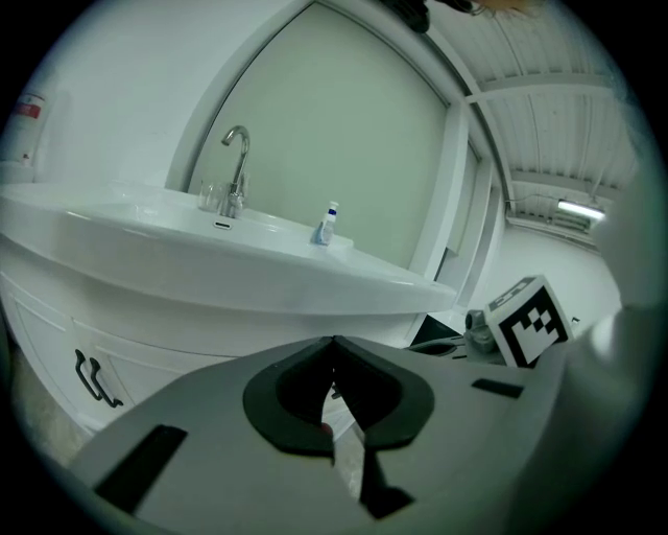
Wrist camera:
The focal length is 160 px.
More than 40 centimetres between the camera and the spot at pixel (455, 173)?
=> Yes.
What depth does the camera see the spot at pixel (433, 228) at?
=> 113.4 centimetres.
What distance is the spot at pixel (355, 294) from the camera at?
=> 15.5 centimetres.
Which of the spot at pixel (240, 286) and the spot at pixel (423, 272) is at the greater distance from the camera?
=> The spot at pixel (423, 272).
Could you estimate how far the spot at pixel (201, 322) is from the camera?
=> 12.9 centimetres.
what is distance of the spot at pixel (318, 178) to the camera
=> 72.5 centimetres.
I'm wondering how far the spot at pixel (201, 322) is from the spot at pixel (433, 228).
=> 143.5 centimetres.
